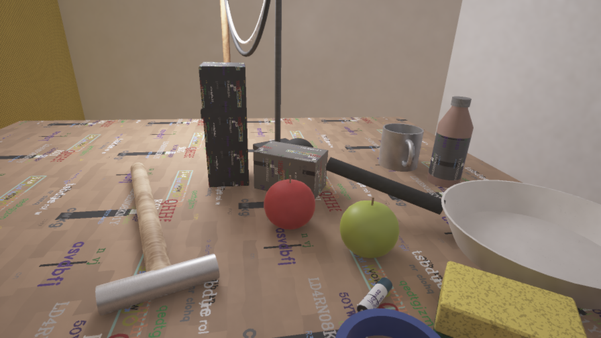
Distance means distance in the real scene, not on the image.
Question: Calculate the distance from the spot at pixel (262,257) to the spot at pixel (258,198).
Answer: 147 millimeters.

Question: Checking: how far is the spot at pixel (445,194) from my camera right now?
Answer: 458 millimeters.

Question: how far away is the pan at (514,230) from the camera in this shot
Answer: 453 millimeters.

